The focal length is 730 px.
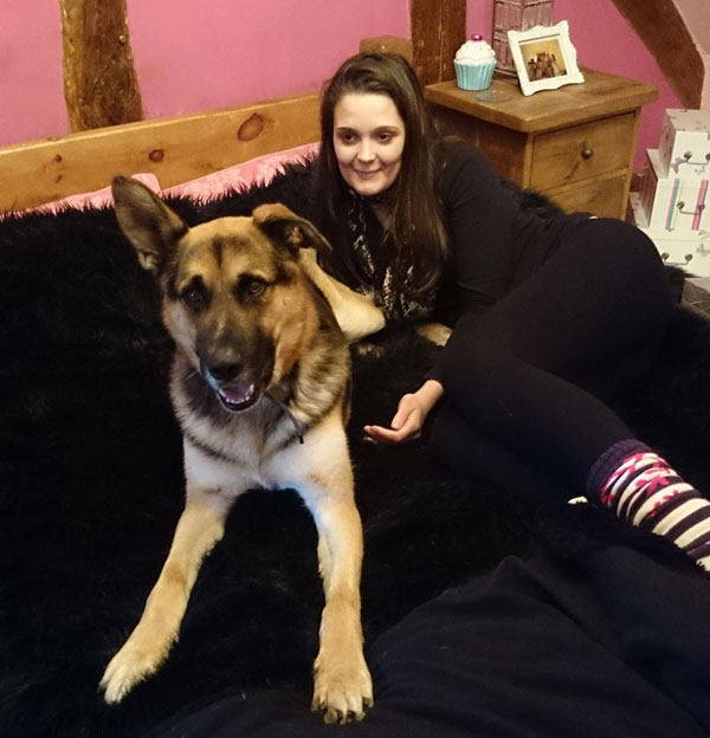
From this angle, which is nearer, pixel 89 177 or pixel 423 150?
pixel 423 150

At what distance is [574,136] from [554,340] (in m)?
1.34

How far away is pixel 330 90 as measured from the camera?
69.4 inches

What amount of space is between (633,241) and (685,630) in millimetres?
987

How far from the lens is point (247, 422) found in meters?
1.52

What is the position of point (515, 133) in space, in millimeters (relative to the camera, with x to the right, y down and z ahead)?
(555, -817, 2535)

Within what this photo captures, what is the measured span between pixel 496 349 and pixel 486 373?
0.06 metres

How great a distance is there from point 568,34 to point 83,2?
5.89ft

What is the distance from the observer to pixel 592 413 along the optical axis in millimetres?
1322

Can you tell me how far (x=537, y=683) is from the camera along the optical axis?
0.95 m

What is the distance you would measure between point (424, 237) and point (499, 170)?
1.05 meters

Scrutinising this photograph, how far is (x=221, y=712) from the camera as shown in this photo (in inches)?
39.4

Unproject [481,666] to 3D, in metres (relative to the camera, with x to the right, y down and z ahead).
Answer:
(0.17, 0.40, 0.98)

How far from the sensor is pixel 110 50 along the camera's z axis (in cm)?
226

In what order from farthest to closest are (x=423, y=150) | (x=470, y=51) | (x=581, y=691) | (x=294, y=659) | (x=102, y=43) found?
(x=470, y=51)
(x=102, y=43)
(x=423, y=150)
(x=294, y=659)
(x=581, y=691)

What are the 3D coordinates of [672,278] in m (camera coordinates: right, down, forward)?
(0.94, -0.27, 2.16)

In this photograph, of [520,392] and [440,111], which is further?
[440,111]

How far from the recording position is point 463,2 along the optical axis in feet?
9.29

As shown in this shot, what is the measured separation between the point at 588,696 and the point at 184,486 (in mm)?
1019

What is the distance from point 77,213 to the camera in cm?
203

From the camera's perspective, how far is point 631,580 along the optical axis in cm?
99

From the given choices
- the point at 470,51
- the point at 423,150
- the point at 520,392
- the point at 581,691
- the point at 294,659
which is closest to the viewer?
the point at 581,691

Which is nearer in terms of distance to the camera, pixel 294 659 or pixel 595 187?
pixel 294 659
